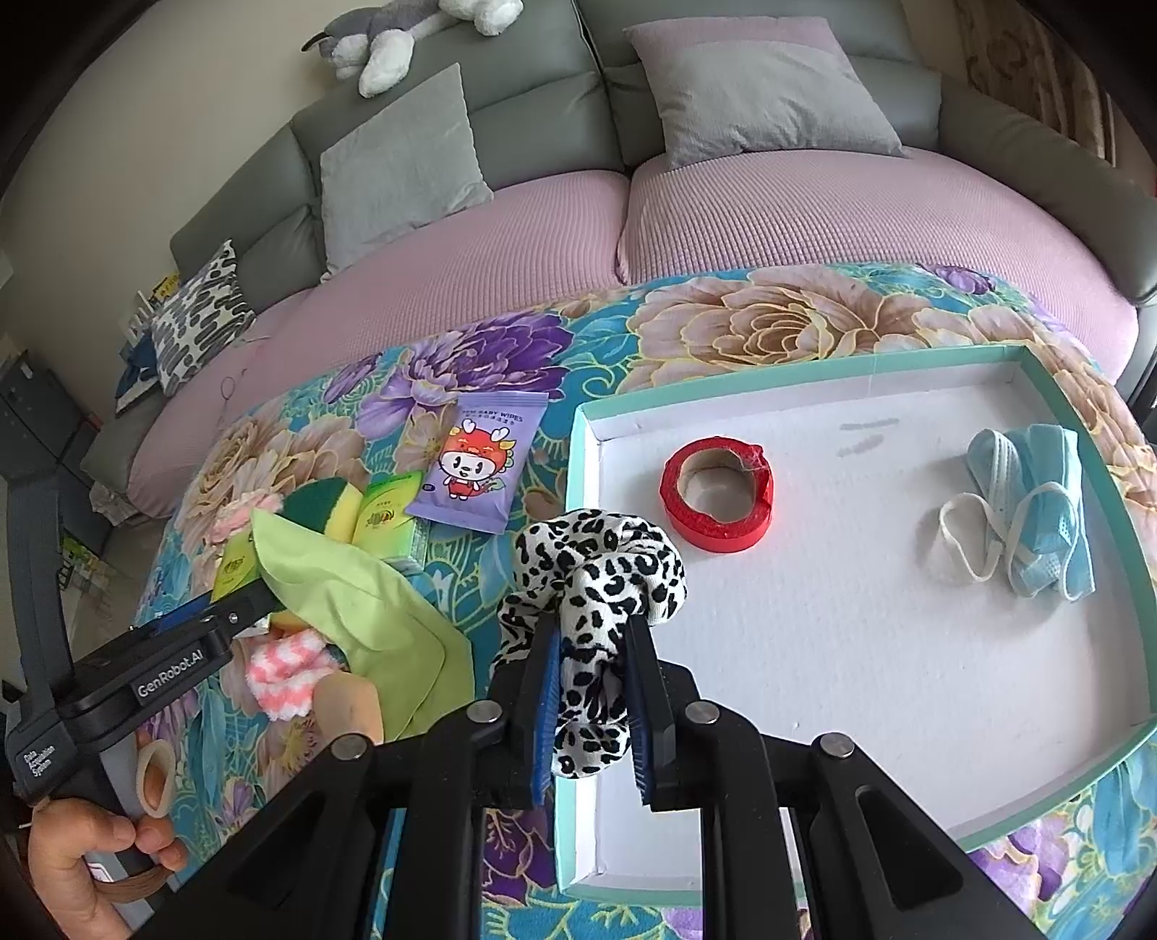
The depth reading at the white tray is 13.9 centimeters.
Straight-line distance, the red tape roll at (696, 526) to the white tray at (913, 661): 11.4 centimeters.
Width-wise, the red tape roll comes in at 5.1 centimeters.
